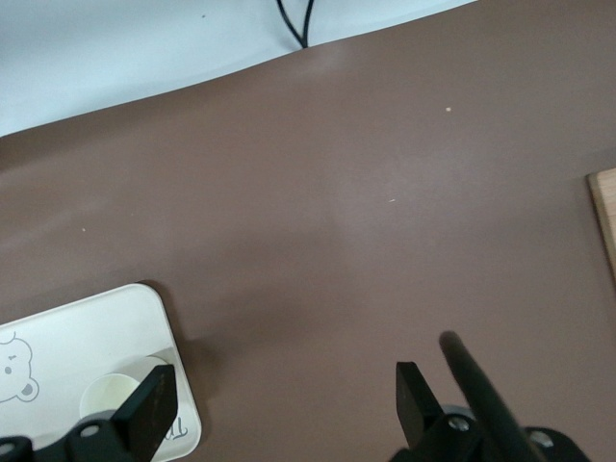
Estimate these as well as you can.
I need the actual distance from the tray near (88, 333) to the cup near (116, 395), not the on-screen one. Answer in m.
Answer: 0.110 m.
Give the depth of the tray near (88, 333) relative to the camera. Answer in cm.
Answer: 45.9 cm.
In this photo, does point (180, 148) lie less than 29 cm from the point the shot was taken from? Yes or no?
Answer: No.
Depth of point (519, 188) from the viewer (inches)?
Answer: 17.3 in.
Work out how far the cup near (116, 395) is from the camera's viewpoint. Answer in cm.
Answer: 39.1 cm.
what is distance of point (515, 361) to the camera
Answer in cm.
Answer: 44.2 cm.
